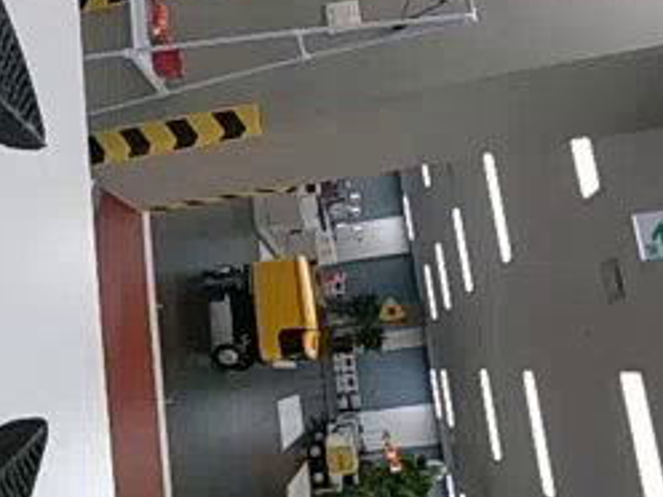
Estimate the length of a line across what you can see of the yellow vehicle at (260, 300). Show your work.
Real span: about 71.0 cm
Edge pixels: (256, 263), (268, 361)
Apparent span = sqrt((268 - 256)^2 + (361 - 263)^2) = 99 px
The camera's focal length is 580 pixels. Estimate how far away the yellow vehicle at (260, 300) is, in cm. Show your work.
Distance from the camera = focal length * real span / apparent span = 580 * 71.0 / 99 = 416.0 cm
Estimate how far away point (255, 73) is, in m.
2.171
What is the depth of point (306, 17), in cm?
219.5
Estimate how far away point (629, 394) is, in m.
3.611
